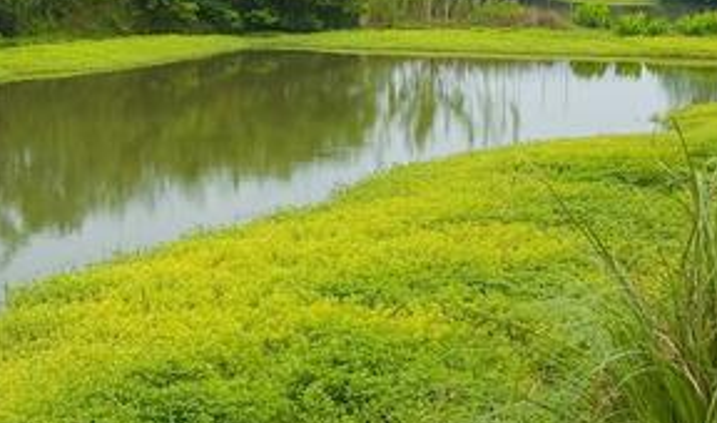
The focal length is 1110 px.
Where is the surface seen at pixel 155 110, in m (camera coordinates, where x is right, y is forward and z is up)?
(-4.24, 22.90, 2.11)

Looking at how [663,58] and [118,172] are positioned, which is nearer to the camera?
[118,172]

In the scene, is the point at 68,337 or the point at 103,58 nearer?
the point at 68,337

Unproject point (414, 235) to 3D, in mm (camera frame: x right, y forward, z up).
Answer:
(544, 11013, -236)

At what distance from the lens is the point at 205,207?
567 inches

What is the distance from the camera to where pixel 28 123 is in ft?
67.0

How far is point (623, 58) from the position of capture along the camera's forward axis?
39.5 meters

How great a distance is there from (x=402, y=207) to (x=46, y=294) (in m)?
4.57

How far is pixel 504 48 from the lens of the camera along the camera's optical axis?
40.0 metres

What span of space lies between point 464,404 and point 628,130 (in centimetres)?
1609

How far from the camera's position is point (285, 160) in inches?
709

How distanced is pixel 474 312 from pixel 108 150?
11099mm

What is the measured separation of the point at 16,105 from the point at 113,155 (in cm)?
605

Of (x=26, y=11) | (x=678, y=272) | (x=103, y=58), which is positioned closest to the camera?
(x=678, y=272)

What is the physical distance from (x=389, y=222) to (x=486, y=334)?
3970 mm

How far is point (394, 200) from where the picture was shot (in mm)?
13260

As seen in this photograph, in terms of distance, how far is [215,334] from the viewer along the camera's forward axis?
7.78 metres

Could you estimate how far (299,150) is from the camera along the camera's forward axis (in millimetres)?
18959

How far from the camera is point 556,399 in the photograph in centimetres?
391

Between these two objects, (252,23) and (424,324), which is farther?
(252,23)

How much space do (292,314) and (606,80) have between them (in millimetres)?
25286

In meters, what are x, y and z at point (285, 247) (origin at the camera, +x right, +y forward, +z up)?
(-0.72, 10.71, -0.35)

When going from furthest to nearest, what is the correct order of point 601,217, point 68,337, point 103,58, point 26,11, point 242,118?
point 26,11, point 103,58, point 242,118, point 601,217, point 68,337
